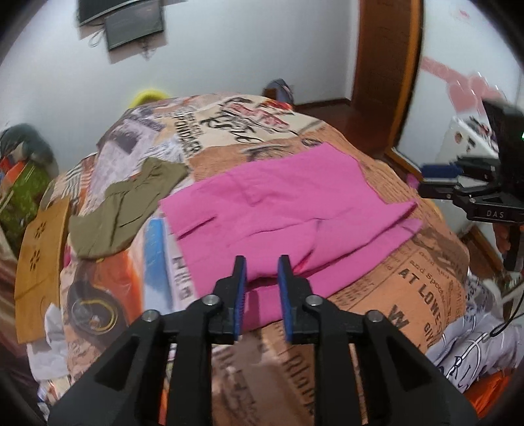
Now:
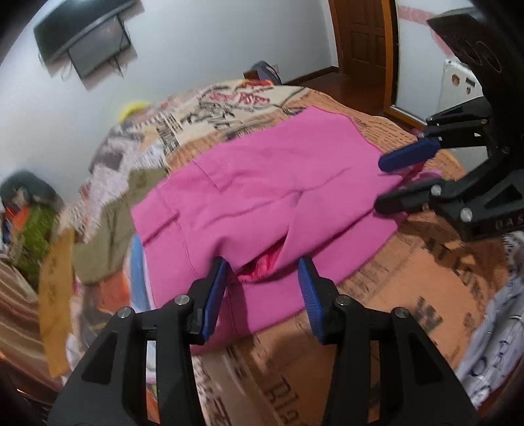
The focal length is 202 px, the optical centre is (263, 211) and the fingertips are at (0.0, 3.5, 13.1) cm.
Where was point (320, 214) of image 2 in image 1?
[333, 238]
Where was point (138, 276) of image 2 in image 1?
[157, 265]
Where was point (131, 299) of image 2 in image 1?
[139, 284]
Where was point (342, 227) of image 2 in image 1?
[348, 251]
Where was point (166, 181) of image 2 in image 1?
[199, 183]
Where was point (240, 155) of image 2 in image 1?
[271, 177]
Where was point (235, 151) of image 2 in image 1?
[267, 173]
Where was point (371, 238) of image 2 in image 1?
[365, 262]
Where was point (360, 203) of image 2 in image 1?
[361, 236]
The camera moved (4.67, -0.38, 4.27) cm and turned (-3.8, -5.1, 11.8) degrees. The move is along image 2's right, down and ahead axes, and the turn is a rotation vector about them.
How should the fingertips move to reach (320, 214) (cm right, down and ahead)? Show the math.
In image 1: (333, 238)
Lens distortion: too large to triangulate
Estimated depth ≈ 13.5 cm
Right of the camera = (x - centre x) · depth / focal length = (320 - 263) · 13.5 / 202 = 3.8 cm
Down from the camera = (y - centre y) · depth / focal length = (214 - 211) · 13.5 / 202 = 0.2 cm
Offset = (right, down, depth) - fingertips = (3.8, 0.2, 13.5) - (0.0, 3.5, 13.1) = (3.8, -3.3, 0.4) cm
Would closing now pinch that exact spot? no
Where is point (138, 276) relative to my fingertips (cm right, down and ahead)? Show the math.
In image 1: (157, 265)
Lens distortion: too large to triangulate
Estimated depth ≈ 18.5 cm
Right of the camera ≈ -14.0 cm
Down from the camera ≈ 7.3 cm
Offset = (right, down, depth) - fingertips = (-14.0, 7.3, 18.5) - (0.0, 3.5, 13.1) = (-14.0, 3.8, 5.4) cm
Would closing now pinch that exact spot? no
